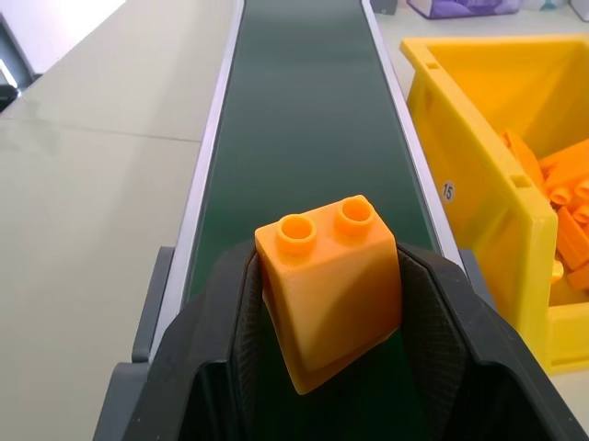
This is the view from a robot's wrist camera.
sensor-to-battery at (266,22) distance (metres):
Not in the image.
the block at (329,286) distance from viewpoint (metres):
0.084
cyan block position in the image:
Cyan block not found.
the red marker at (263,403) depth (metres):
No red marker in view.
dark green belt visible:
Y.
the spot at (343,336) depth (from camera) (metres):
0.091
